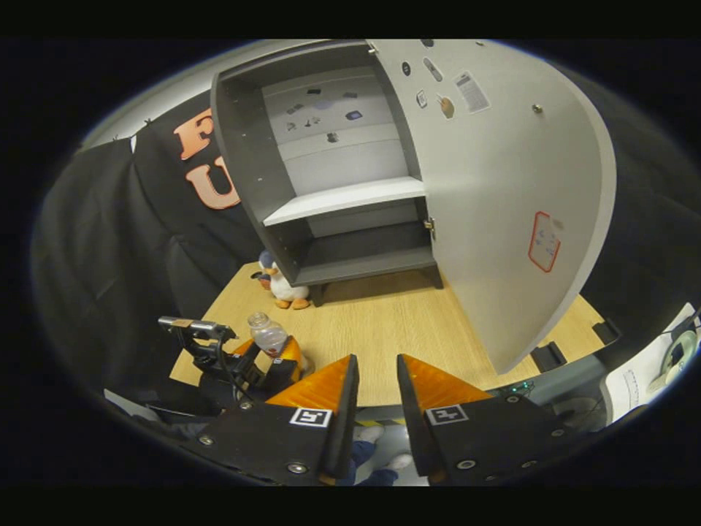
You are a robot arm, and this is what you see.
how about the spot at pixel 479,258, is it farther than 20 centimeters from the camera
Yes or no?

Yes.

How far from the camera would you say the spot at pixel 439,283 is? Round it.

61 centimeters.

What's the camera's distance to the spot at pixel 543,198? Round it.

11 centimeters.

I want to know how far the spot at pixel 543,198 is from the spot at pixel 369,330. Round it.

51 centimeters.

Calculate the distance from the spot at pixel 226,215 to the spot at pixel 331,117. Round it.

72 centimeters.

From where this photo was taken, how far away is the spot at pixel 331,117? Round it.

63 centimeters.

